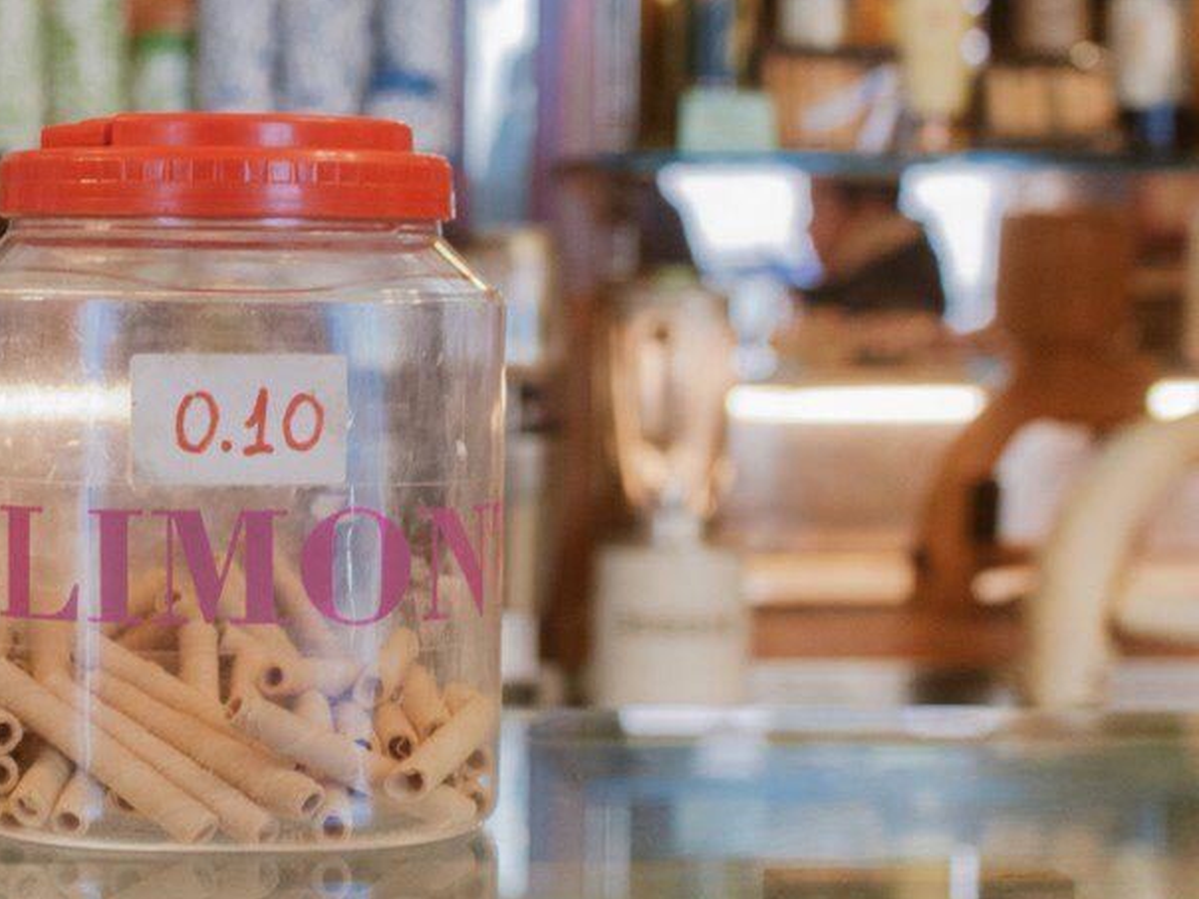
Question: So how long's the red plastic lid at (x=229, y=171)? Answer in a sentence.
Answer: Judging from the image, the red plastic lid at (x=229, y=171) is about 107 mm long.

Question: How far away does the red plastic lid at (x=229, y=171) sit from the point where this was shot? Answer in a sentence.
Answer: The red plastic lid at (x=229, y=171) lies at roughly 814 mm from the camera.

